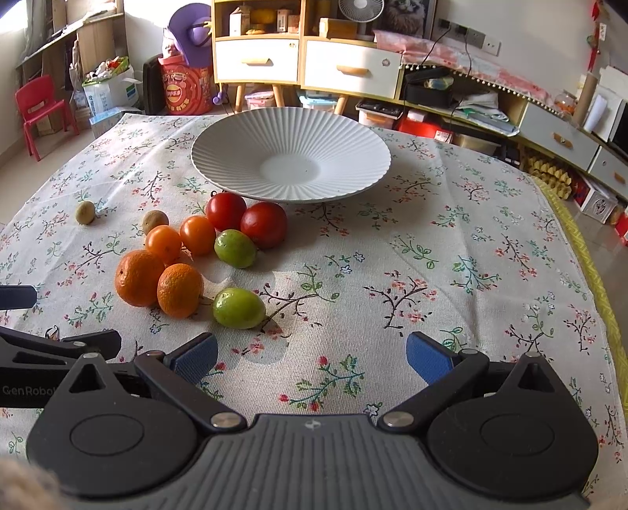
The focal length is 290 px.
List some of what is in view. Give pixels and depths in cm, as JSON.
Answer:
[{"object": "floral tablecloth", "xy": [451, 275], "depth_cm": 22.1}, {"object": "white ribbed plate", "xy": [220, 157], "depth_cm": 28.0}]

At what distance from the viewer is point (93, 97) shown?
1.020 metres

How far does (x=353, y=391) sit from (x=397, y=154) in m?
0.310

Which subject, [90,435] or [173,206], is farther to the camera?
[173,206]

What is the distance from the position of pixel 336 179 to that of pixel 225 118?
0.159 meters

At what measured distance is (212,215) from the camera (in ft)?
0.763

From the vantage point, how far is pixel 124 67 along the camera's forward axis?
1.048m

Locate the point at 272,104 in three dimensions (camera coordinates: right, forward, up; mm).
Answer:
(-167, 1113, 699)

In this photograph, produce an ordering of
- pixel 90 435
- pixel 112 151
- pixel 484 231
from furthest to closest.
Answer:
pixel 112 151
pixel 484 231
pixel 90 435

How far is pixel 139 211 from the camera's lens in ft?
0.871

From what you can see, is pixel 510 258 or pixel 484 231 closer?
pixel 510 258

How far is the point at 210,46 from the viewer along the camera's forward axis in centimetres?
95.2

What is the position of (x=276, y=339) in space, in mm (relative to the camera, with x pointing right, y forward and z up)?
(-22, 184, -47)

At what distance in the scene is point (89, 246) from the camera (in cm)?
23.1

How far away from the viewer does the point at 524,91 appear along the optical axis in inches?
29.49

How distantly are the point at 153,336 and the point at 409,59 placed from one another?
1.114 metres

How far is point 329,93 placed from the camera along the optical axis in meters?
1.051

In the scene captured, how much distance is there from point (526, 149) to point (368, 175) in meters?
1.186
